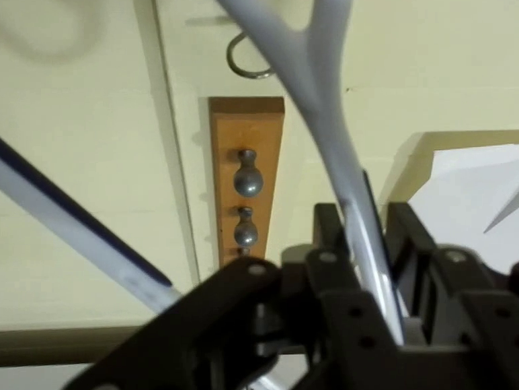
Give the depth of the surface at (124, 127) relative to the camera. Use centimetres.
Around 34.7 centimetres.
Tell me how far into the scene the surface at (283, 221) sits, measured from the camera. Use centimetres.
Around 44.7 centimetres.
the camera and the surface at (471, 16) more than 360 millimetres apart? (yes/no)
No.
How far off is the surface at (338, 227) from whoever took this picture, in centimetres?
Around 14.6 centimetres.
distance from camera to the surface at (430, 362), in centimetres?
Around 9.2 centimetres.
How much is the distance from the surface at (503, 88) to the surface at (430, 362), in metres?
Around 0.288 metres.
